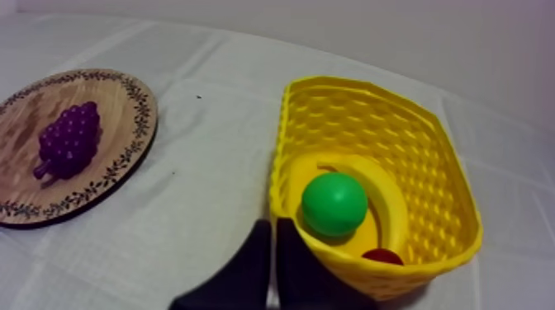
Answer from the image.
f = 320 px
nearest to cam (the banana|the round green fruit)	The round green fruit
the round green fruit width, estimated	6.4 cm
